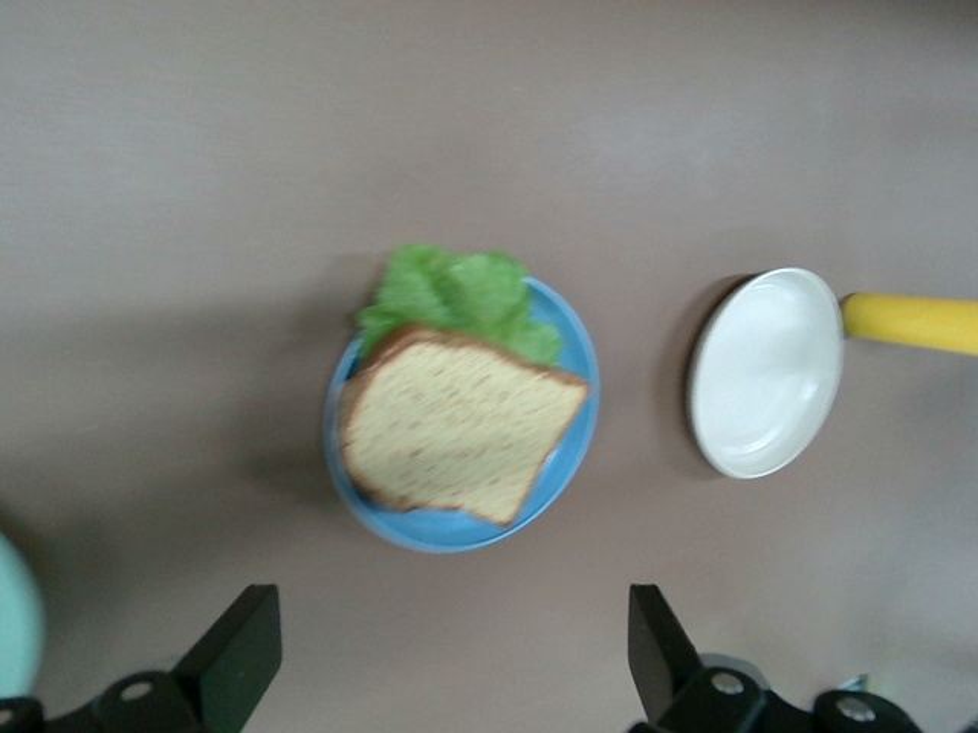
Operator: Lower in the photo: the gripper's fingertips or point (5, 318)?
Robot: the gripper's fingertips
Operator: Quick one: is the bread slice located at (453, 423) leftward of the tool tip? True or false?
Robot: true
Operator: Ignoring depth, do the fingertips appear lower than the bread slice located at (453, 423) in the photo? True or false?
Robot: true
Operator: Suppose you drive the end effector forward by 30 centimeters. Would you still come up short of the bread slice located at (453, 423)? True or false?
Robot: false
